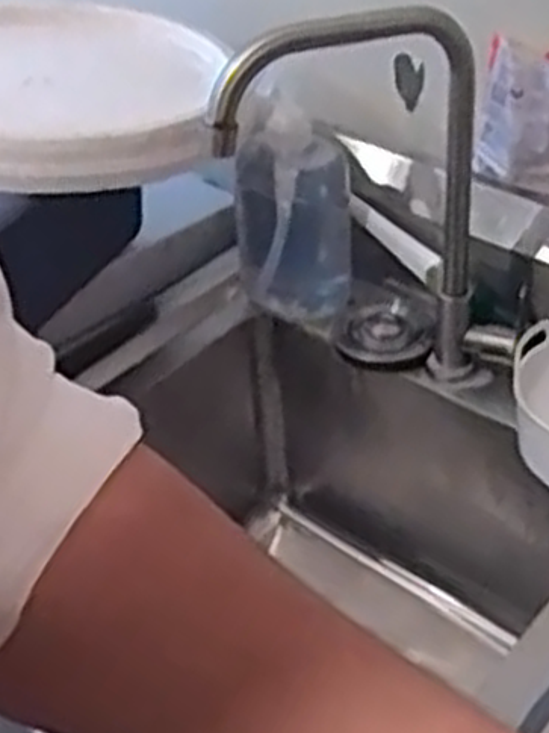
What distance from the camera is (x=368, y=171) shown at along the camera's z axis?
0.935 metres

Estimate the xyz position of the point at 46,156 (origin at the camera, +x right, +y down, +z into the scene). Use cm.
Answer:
(-14.6, -13.4, 72.0)

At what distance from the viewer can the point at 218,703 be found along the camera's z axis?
15.02 inches

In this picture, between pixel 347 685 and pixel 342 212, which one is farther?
pixel 342 212

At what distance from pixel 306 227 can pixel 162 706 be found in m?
0.579

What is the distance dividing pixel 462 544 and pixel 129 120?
18.38 inches

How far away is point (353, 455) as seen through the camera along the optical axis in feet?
3.372

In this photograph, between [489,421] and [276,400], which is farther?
[276,400]

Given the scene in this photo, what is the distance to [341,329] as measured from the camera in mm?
903

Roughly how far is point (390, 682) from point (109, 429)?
141 mm

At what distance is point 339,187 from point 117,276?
216 mm

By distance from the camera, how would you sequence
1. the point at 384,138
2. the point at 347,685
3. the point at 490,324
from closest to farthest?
the point at 347,685
the point at 490,324
the point at 384,138

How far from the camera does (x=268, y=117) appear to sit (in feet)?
2.847

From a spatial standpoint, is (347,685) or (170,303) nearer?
(347,685)

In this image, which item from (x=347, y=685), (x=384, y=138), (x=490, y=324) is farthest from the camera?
(x=384, y=138)

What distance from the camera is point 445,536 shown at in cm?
100.7

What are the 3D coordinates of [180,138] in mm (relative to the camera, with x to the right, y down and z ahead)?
(-65, -157, 771)

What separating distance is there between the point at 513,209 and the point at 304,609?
0.519 meters

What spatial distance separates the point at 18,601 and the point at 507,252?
0.544 metres

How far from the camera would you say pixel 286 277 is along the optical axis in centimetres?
94.4

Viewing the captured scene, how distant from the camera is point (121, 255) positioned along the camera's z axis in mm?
970

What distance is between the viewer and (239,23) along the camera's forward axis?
97.2 centimetres

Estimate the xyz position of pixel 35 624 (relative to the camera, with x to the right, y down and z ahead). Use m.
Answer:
(-0.081, 0.087, 0.396)
